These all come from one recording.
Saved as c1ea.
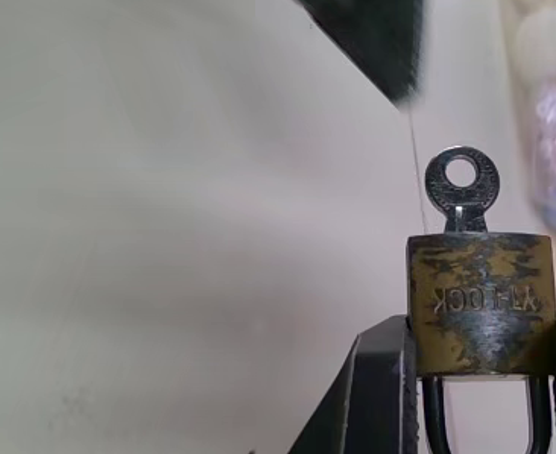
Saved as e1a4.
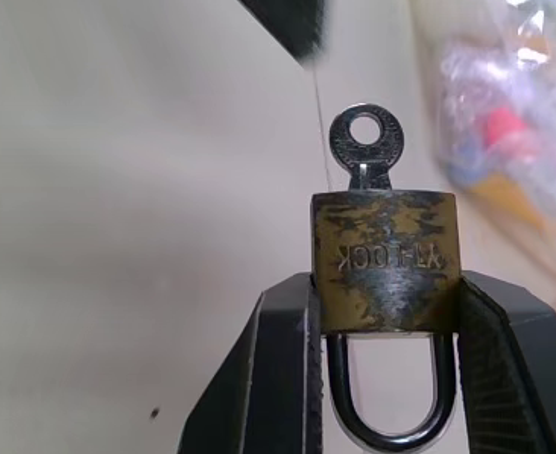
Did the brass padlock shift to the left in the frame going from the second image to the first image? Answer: no
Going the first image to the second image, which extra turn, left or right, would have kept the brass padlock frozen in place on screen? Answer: left
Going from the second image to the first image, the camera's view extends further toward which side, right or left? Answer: left
